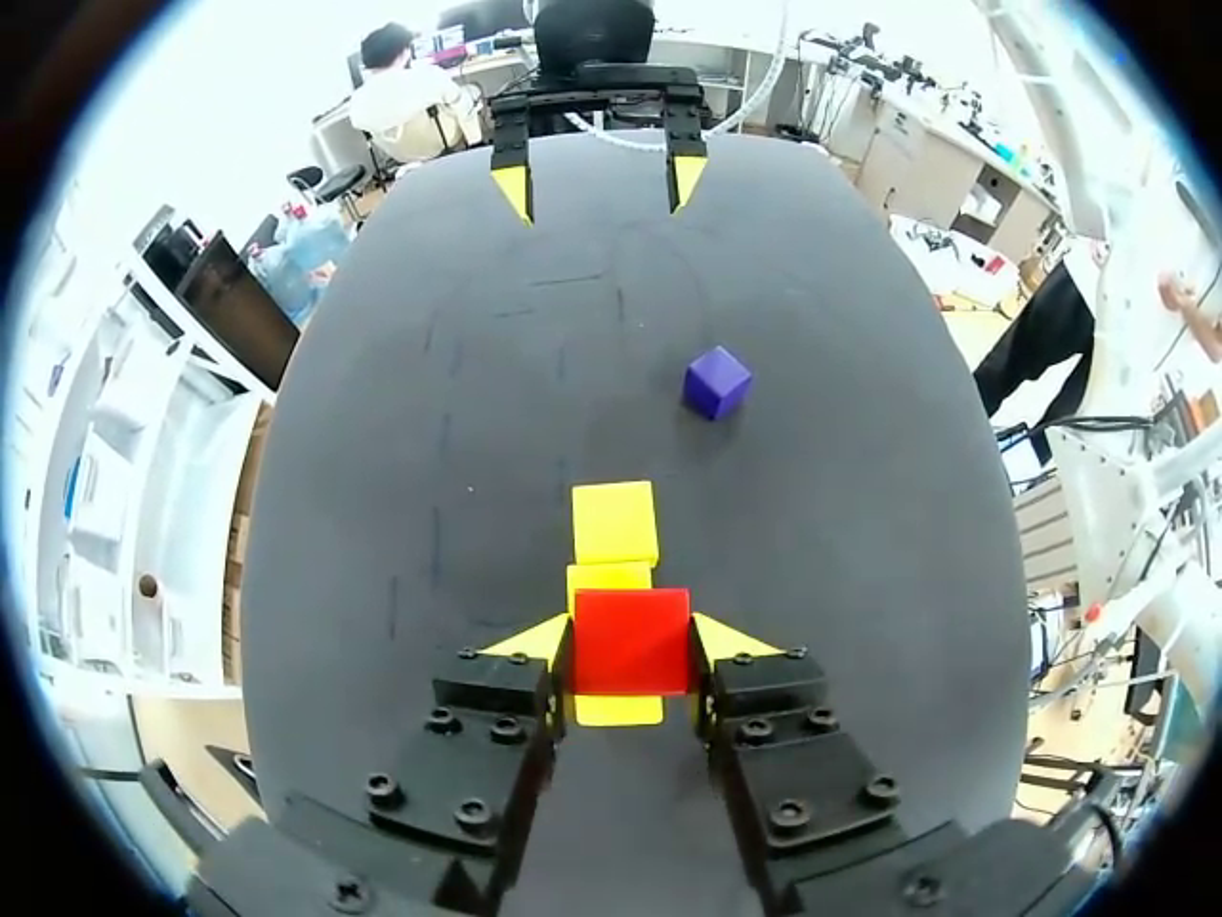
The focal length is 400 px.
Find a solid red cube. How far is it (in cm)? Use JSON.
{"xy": [631, 631], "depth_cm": 10.6}
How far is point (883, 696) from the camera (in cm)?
19.3
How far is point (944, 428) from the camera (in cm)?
26.3
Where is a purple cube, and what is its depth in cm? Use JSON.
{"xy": [715, 381], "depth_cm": 24.2}
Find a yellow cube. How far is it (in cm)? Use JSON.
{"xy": [613, 514], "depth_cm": 14.9}
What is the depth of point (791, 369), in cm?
28.1
